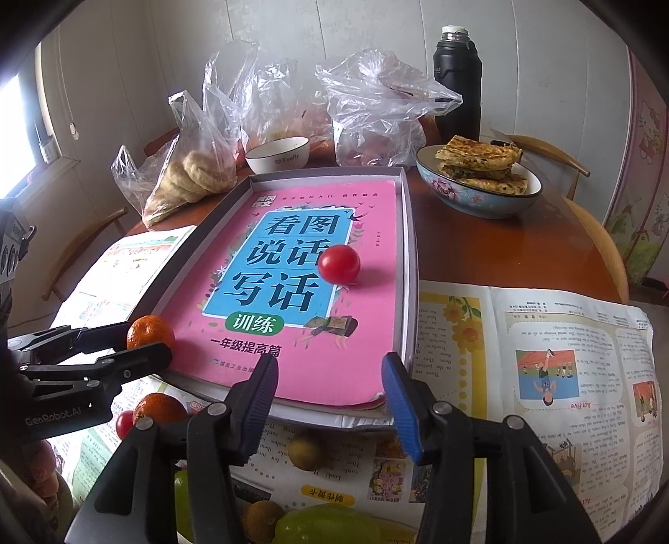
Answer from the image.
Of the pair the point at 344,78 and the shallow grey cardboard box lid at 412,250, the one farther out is the point at 344,78.
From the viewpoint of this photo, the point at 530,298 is 17.6 cm away.
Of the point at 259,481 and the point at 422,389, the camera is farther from the point at 259,481.
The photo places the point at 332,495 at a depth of 11.2 cm.
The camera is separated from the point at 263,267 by 23.5 cm.
